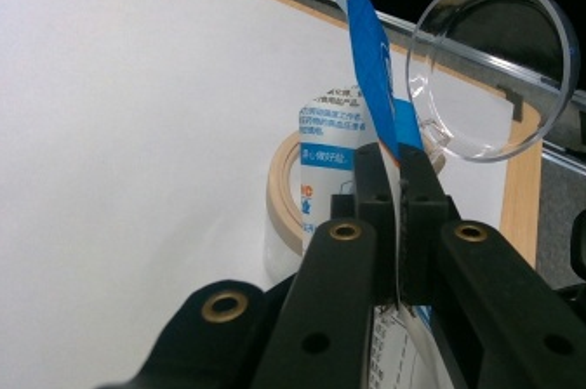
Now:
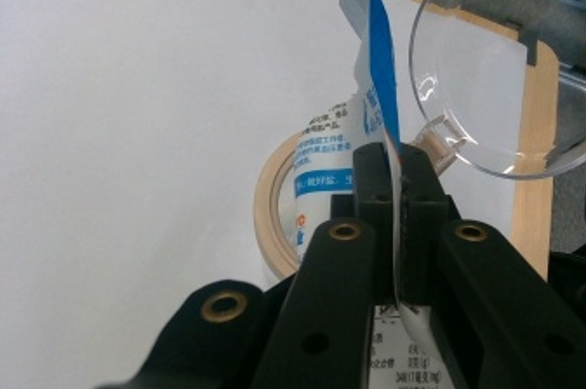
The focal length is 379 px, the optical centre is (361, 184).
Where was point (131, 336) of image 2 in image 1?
[131, 314]
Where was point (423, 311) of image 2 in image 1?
moved
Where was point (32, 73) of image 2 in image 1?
[85, 87]
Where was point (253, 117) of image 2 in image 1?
[267, 138]
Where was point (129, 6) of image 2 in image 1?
[175, 44]
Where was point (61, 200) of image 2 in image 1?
[90, 189]
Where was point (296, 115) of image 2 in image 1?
hidden
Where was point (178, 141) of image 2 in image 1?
[200, 151]
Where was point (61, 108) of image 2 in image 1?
[104, 115]
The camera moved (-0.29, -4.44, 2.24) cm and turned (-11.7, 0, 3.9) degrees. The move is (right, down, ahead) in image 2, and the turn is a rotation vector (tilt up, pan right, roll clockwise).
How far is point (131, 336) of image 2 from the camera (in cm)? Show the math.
Same point in image 1: (131, 314)
Lens distortion: small
Without the rotation = (131, 314) rotated by (11.7, 0, -3.9) degrees = (149, 246)
Shift in y = 246 - 336 = -90 px
Pixels from centre = 246 - 184 = 62 px
Depth = (focal length · move down - pixels from centre · move ahead) / shift = (379 · (-4.44) - 62 · 2.24) / (-90) = (-1682.76 - 138.88) / (-90) = -1821.64 / (-90) = 20.2 cm
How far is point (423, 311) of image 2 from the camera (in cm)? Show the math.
Same point in image 1: it moved, so can't triangulate
Depth by eye ≈ 8.6 cm
